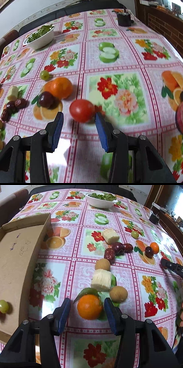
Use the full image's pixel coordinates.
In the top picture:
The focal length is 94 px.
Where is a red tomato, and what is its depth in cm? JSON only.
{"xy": [82, 111], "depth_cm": 11.2}
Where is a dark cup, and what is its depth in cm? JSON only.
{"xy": [123, 19], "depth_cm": 24.4}
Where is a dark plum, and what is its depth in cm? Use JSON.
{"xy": [46, 99], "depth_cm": 14.8}
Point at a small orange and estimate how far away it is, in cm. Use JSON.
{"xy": [62, 87], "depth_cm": 14.1}
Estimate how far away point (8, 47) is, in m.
0.458
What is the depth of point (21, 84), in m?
0.229
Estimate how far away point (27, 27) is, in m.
1.164
